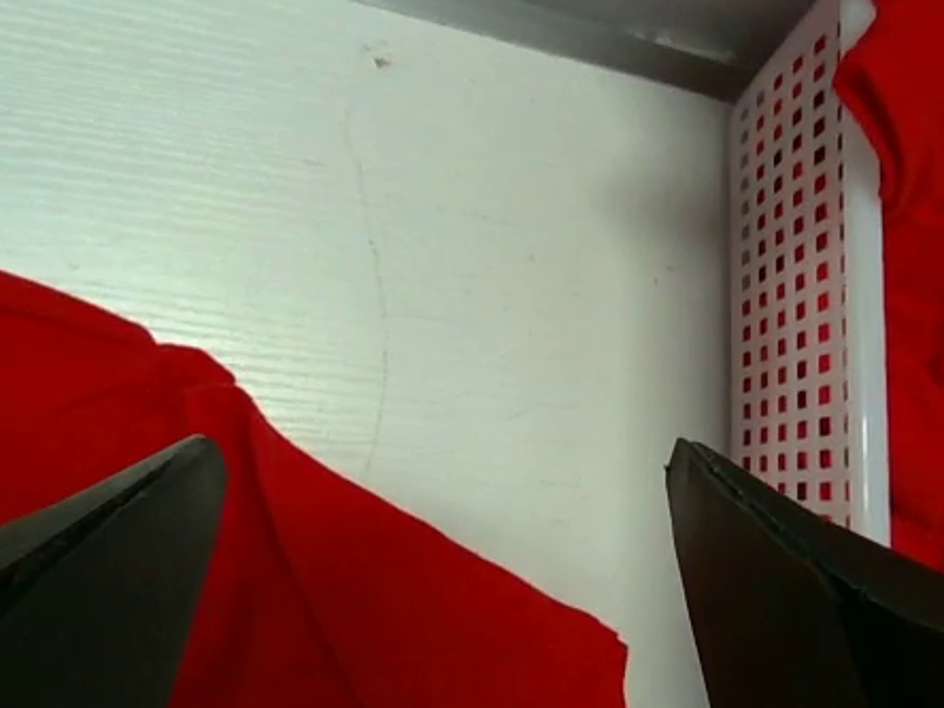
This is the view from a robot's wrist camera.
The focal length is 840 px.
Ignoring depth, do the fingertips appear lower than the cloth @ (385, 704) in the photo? No.
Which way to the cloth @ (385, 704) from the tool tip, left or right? Left.
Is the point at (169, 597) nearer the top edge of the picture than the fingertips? No.
